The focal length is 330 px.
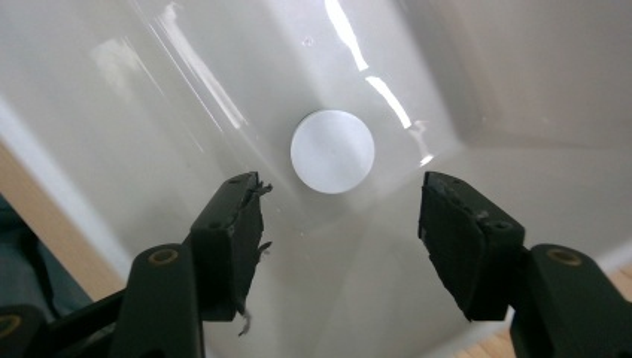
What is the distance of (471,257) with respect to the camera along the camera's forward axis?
0.074 meters

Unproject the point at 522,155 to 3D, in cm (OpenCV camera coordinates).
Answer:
(11.2, -1.2, 17.4)

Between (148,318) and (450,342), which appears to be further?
(450,342)

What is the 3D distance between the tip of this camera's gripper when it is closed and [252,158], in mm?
112

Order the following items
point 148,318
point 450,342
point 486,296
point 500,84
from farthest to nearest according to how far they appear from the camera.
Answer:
point 500,84
point 450,342
point 486,296
point 148,318

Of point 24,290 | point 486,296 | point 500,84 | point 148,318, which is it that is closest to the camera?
point 148,318

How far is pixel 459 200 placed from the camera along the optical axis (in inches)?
3.21

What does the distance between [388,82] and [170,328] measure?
0.188m

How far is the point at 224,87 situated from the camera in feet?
0.659

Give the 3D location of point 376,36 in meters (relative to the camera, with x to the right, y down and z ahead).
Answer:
(0.037, -0.087, 0.198)

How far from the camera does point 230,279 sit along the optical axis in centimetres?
7.3

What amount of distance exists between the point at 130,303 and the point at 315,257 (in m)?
0.160

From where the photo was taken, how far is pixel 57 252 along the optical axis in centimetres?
22.1

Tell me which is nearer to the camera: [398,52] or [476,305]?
[476,305]

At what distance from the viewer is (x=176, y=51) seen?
7.69 inches

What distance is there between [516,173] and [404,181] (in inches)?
2.62

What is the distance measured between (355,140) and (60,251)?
0.216 meters

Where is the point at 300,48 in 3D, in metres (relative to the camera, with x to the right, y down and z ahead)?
(-0.009, -0.080, 0.198)

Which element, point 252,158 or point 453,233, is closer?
point 453,233

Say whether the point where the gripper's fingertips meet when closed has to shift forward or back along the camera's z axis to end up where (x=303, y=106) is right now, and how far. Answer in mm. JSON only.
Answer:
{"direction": "forward", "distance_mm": 93}

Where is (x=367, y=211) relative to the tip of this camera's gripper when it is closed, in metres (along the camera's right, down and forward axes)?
(0.026, 0.015, 0.105)

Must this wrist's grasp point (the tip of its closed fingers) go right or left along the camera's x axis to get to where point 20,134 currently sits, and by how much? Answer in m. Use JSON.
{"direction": "left", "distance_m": 0.083}

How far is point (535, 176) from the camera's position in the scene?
157 millimetres

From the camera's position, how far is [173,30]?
0.193 meters

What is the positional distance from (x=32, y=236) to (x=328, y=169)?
0.407m

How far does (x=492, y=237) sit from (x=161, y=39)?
205mm

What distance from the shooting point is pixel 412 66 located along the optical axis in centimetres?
20.2
